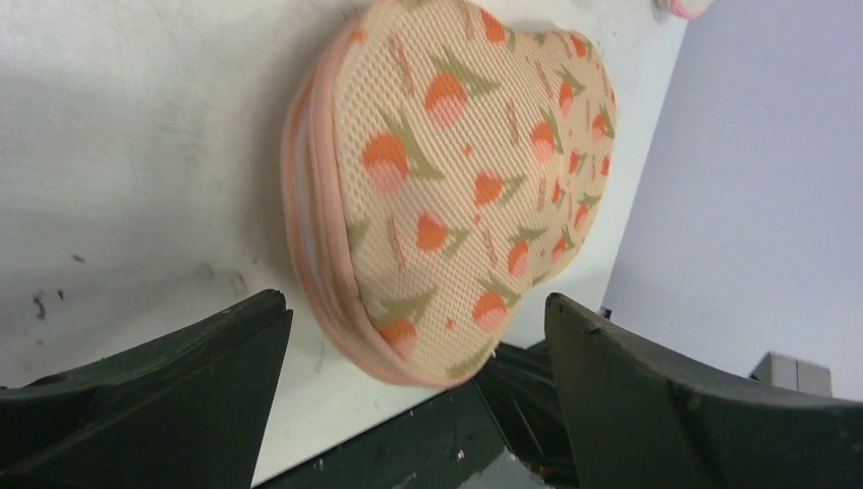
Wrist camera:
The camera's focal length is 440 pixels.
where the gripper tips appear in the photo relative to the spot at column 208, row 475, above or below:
above
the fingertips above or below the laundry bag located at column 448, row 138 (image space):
below
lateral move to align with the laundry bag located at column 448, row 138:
right by 1.2 centimeters
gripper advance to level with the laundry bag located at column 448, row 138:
7.0 centimeters
